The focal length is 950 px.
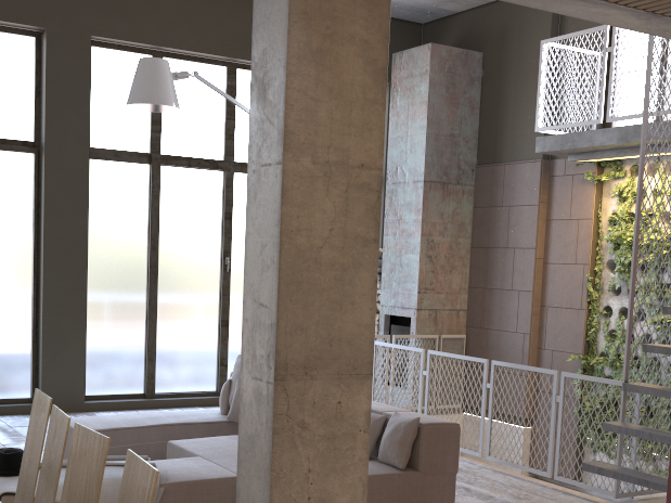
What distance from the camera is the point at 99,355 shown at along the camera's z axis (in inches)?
440

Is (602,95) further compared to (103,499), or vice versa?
(602,95)

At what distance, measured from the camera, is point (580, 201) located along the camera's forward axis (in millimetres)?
10866

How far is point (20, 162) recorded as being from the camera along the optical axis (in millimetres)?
10688

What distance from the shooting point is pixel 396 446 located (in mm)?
6314

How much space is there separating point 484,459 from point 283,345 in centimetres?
821

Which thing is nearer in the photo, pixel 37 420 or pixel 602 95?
pixel 37 420

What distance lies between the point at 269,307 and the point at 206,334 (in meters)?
7.86

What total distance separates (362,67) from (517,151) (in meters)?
7.55

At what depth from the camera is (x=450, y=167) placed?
1203 centimetres

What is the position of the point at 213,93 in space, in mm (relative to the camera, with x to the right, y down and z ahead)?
(-1510, -1919, 11933)

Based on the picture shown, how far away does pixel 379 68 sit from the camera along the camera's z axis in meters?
4.41

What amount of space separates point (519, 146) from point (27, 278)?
19.5 feet

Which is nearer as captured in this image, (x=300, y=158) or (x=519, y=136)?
(x=300, y=158)

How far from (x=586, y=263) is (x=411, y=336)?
2281 mm

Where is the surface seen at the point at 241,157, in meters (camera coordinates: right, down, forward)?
(-1.19, -1.17, 12.14)

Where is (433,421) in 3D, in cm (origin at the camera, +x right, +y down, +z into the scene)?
(67, 116, 644)

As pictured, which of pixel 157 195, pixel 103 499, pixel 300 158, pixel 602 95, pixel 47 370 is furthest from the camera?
pixel 157 195

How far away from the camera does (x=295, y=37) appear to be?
13.7 ft

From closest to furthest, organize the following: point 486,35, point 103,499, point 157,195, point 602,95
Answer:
point 103,499 → point 602,95 → point 157,195 → point 486,35

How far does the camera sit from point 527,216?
1139 cm

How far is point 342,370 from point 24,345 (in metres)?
7.33

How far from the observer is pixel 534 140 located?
11.4 m
